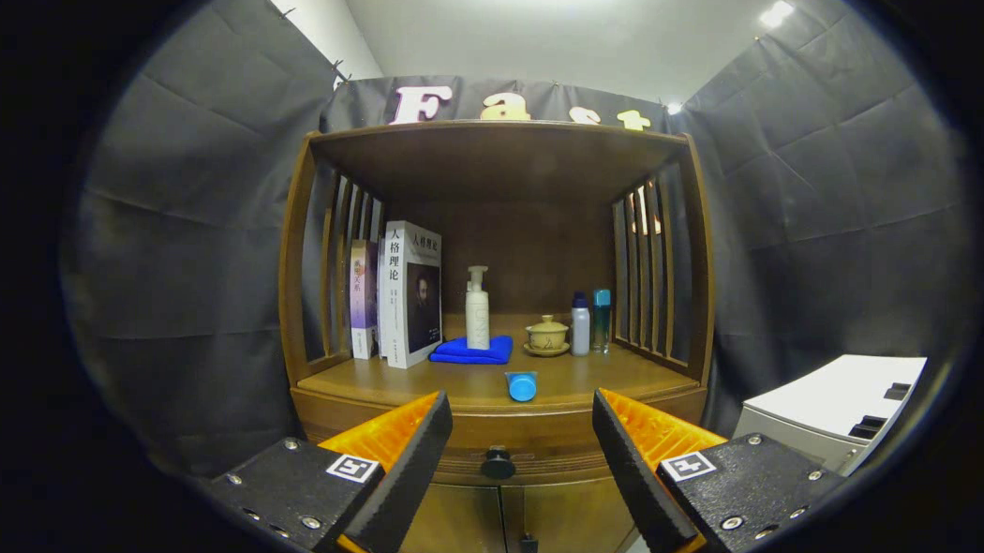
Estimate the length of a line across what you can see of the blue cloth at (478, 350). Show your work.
Real size ≈ 15.8 cm
Edge pixels: (436, 350), (512, 350)
Apparent size = 512 - 436 = 76 px
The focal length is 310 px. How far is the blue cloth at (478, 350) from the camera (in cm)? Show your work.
Depth = focal length × real size / apparent size = 310 × 15.8 / 76 = 64.4 cm
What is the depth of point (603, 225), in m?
0.81
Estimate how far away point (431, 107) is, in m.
1.17
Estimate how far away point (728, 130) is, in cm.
101.0
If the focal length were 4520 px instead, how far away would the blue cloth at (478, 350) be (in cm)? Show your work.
Depth = focal length × real size / apparent size = 4520 × 15.8 / 76 = 939.7 cm
